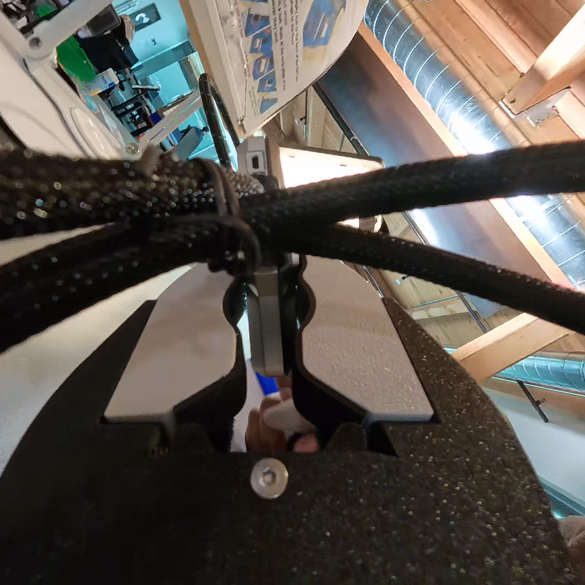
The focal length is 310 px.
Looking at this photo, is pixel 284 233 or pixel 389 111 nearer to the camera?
pixel 284 233

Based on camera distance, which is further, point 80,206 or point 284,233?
point 284,233

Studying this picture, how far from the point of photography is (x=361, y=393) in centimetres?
7.0

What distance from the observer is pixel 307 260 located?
0.368ft

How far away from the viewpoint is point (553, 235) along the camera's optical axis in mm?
1667

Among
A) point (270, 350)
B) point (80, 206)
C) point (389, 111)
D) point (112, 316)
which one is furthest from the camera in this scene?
point (389, 111)

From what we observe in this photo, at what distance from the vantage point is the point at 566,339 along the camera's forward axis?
106.91 inches

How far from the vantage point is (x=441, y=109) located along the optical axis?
6.007 ft

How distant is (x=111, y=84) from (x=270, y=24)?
2.138m

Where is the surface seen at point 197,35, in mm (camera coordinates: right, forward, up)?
(-92, 268, 246)

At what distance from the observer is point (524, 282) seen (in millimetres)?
67

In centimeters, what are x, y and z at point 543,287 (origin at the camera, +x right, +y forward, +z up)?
(5.1, 6.6, 0.1)

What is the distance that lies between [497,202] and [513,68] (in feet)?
3.110

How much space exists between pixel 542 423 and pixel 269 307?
4.191 metres

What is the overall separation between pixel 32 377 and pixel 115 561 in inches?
3.89

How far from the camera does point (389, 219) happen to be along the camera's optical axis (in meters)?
4.988

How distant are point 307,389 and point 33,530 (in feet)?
0.172

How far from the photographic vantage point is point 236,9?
27.6 cm

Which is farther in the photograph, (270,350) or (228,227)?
(270,350)

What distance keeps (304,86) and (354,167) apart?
0.665ft

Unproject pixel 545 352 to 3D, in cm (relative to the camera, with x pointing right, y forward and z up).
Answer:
(177.9, 236.2, -41.2)

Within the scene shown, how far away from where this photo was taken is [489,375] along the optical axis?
1901mm

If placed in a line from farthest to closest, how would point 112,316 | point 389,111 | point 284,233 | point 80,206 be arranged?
point 389,111, point 112,316, point 284,233, point 80,206
